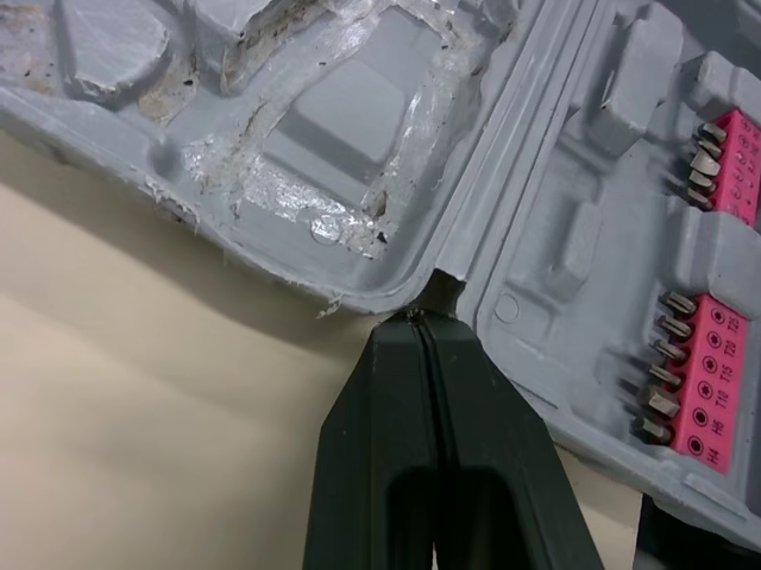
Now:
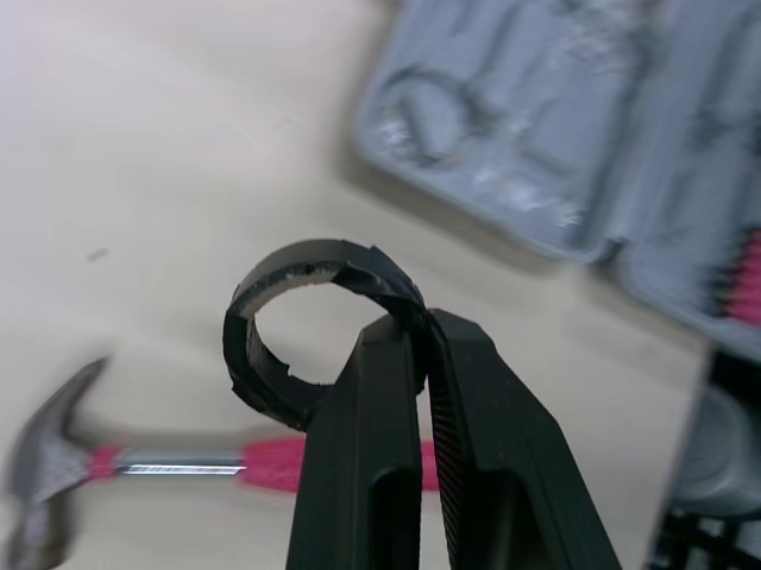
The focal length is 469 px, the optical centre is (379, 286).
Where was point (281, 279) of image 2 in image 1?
moved
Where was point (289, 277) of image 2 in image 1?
moved
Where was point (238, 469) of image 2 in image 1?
out of view
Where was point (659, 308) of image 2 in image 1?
hidden
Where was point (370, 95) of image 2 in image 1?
out of view
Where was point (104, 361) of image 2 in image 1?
out of view
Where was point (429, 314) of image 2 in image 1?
on the gripper
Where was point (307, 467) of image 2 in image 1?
on the gripper
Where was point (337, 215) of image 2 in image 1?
out of view
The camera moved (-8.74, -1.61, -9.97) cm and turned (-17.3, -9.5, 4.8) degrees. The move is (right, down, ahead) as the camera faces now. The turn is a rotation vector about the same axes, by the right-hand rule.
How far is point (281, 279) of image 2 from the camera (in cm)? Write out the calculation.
Match in image 1: it moved, so can't triangulate
Depth by eye ≈ 8.5 cm
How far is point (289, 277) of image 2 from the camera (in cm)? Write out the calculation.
Match in image 1: it moved, so can't triangulate
Depth by eye ≈ 8.5 cm
